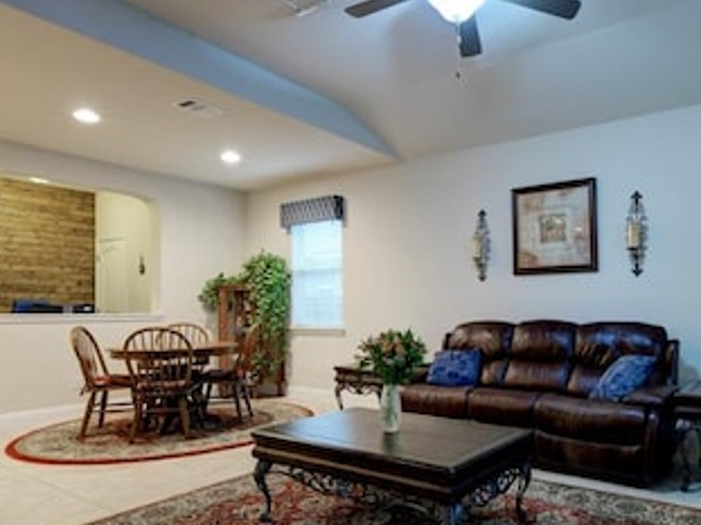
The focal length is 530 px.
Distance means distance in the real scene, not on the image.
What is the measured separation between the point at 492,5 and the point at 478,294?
2618 millimetres

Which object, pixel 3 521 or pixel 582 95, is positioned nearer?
pixel 3 521

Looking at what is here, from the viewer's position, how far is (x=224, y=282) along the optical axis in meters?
7.32

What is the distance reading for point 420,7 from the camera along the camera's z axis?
362 cm

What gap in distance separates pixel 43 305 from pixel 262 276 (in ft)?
7.34

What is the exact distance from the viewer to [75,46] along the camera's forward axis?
13.1ft

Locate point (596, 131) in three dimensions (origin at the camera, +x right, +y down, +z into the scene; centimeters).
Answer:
(215, -114, 430)

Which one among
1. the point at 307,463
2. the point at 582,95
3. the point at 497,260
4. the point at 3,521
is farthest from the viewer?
the point at 497,260

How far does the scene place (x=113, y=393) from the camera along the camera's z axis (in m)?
7.11

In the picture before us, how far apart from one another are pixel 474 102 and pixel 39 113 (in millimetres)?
3599

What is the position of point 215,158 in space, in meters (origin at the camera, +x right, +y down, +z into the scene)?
(-1.29, -1.08, 6.42)

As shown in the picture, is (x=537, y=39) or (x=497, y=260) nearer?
(x=537, y=39)

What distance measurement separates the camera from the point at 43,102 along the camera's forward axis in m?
5.05

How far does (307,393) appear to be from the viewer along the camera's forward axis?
22.5ft

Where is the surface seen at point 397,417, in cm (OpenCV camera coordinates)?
(30, 87, 293)

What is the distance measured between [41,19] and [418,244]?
11.1 feet

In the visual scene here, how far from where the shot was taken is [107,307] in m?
9.34

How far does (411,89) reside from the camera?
473 centimetres

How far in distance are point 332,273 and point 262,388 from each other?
1742 mm

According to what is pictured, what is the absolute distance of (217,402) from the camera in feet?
22.4

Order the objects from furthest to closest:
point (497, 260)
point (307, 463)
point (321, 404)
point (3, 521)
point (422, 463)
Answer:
1. point (321, 404)
2. point (497, 260)
3. point (3, 521)
4. point (307, 463)
5. point (422, 463)

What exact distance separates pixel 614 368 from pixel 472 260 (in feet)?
6.68
